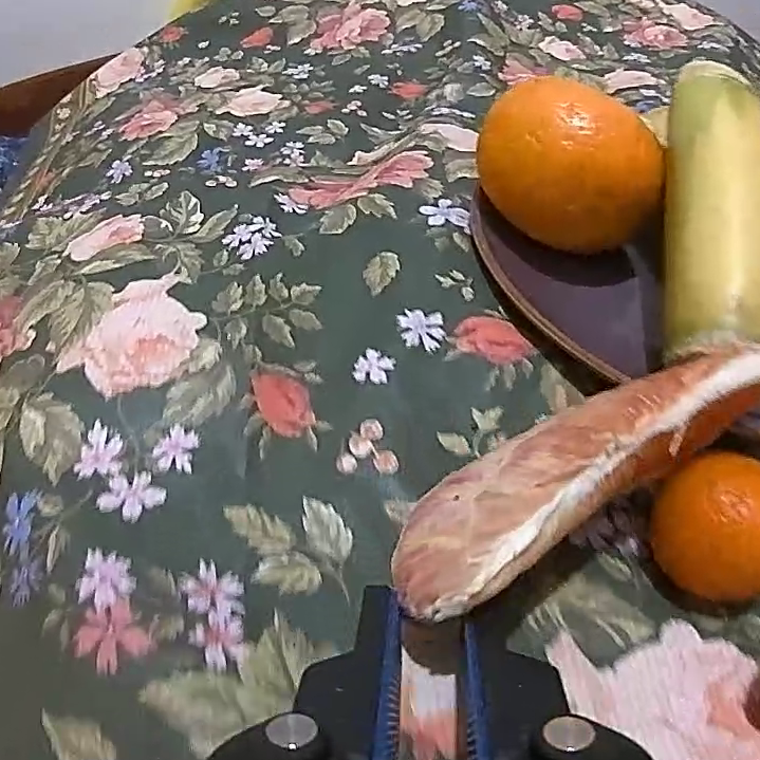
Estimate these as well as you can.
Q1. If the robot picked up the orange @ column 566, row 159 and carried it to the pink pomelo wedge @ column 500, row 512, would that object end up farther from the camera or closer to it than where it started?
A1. closer

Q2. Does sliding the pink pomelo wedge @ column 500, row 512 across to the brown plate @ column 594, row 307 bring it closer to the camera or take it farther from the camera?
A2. farther

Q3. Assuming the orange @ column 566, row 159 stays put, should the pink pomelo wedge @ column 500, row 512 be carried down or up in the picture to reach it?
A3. up

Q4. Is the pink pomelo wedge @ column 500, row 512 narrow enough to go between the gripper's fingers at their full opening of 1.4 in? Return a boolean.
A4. true

